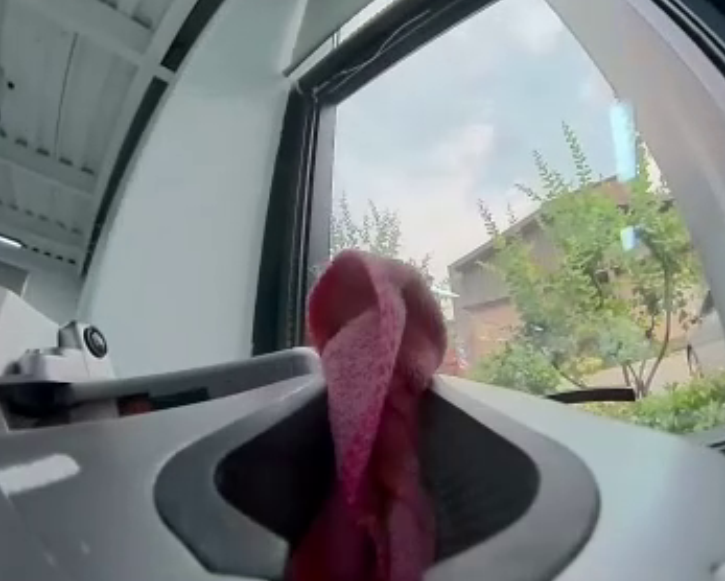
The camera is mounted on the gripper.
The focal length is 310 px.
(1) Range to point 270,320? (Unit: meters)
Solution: Its depth is about 0.518 m.
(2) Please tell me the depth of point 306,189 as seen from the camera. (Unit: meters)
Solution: Looks like 0.588 m.
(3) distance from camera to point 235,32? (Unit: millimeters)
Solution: 552 mm from the camera.
